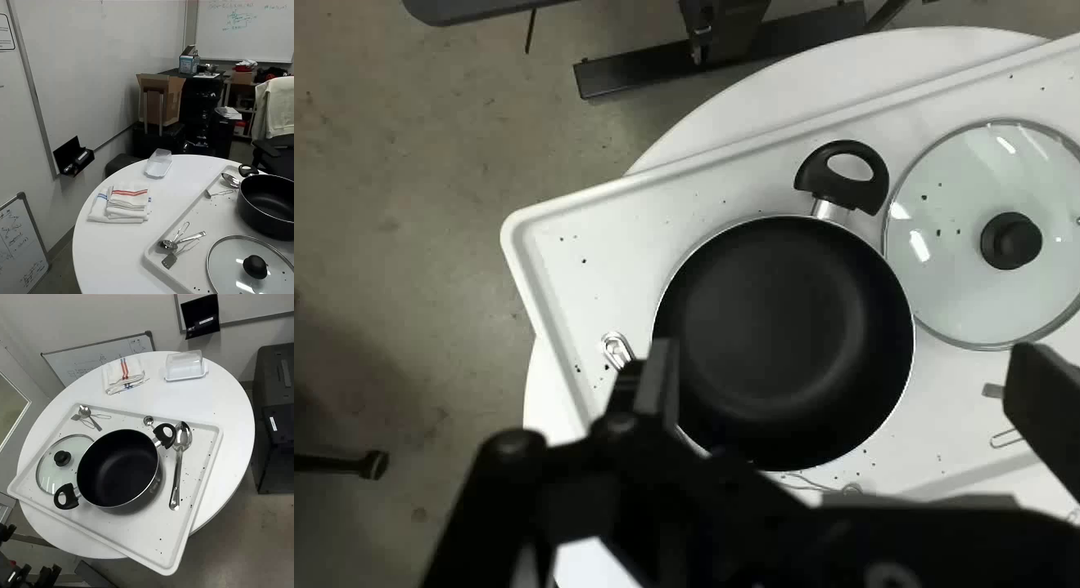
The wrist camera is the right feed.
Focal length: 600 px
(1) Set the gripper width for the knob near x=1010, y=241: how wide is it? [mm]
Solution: roughly 59 millimetres
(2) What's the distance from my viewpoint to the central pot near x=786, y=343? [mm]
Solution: roughly 666 millimetres
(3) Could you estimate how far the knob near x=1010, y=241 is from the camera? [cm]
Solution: roughly 63.1 centimetres
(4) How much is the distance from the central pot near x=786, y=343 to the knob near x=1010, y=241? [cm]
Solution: roughly 26.0 centimetres
